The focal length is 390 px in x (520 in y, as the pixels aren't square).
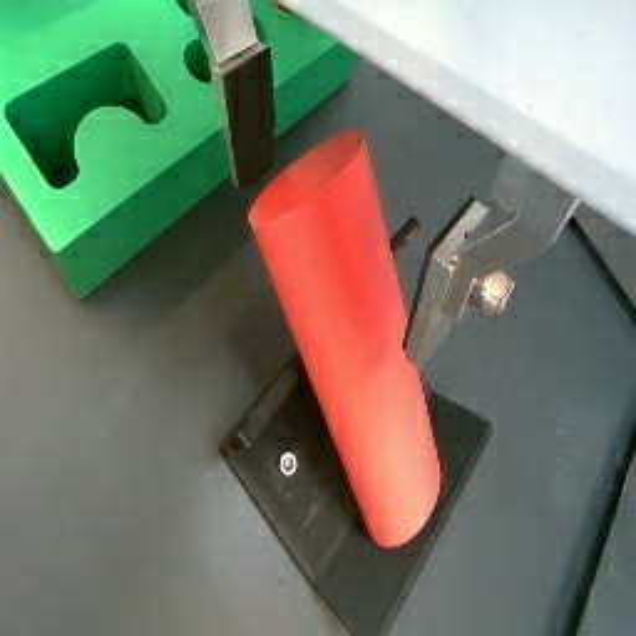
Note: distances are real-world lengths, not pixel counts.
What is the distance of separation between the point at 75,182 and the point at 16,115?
40 mm

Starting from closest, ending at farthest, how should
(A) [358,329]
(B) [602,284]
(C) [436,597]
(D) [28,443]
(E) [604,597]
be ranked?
(A) [358,329] → (D) [28,443] → (C) [436,597] → (E) [604,597] → (B) [602,284]

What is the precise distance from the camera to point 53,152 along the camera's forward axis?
0.206 m

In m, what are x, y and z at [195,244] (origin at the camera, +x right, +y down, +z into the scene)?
(-0.070, -0.033, 0.235)

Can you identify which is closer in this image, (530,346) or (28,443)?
(28,443)

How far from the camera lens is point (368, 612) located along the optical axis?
0.191m

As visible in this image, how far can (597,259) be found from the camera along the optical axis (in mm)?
351

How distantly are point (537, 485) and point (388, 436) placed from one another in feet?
0.573

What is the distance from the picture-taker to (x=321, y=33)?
240mm

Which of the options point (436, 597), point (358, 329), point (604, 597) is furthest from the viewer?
point (604, 597)

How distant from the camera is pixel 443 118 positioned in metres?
0.330

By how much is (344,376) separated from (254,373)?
3.46 inches

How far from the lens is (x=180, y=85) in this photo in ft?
0.655

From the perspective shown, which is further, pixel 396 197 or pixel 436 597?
pixel 396 197

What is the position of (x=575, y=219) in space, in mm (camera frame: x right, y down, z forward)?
(241, -67, 350)

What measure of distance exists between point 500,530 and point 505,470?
3.1cm

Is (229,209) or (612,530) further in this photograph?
(612,530)

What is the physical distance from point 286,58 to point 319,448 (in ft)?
0.565

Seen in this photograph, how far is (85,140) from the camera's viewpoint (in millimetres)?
178

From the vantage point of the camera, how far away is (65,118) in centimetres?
19.9

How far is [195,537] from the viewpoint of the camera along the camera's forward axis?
0.201m

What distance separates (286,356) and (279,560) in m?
0.087

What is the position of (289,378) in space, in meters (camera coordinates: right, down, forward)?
(-0.009, 0.020, 0.173)
